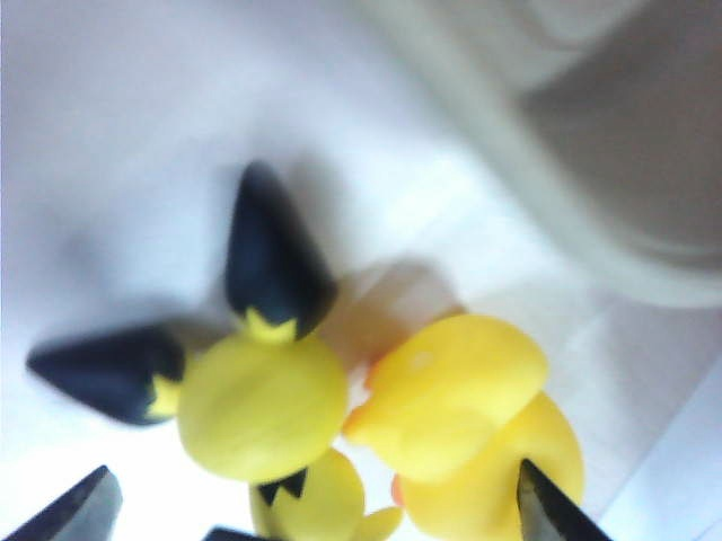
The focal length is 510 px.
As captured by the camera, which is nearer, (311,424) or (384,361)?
(311,424)

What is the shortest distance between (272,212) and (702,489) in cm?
15.7

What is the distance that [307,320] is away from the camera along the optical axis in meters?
0.10

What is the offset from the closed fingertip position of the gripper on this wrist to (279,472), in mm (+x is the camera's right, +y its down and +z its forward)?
(-8, 2, 2)

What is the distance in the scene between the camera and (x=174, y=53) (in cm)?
8.9

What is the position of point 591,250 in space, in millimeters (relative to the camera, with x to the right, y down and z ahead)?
(52, -4, 119)

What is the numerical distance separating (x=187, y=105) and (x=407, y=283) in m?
0.06

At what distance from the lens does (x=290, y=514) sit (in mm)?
105

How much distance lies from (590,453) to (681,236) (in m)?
0.06

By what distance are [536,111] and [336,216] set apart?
0.05 metres

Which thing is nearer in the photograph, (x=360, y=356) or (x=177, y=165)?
(x=177, y=165)

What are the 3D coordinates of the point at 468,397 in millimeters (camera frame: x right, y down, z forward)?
(21, 26, 105)

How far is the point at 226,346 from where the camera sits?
10.2cm

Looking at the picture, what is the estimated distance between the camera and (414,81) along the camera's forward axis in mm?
98

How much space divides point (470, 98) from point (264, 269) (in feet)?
0.17

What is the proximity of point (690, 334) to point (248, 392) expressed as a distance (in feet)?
0.37

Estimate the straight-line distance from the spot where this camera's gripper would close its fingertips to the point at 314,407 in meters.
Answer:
0.01

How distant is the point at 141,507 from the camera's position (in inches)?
4.92

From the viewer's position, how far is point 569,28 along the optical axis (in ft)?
0.32

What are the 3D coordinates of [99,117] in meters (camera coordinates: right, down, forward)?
(-0.047, -0.027, 0.091)

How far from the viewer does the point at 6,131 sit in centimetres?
9.0

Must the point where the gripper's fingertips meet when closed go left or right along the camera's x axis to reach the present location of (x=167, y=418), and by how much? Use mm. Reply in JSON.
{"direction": "left", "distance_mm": 31}

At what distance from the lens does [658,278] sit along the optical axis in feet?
0.41

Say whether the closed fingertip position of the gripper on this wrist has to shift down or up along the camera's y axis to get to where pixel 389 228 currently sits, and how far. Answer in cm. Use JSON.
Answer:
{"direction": "up", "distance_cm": 4.6}

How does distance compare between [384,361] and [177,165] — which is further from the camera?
[384,361]
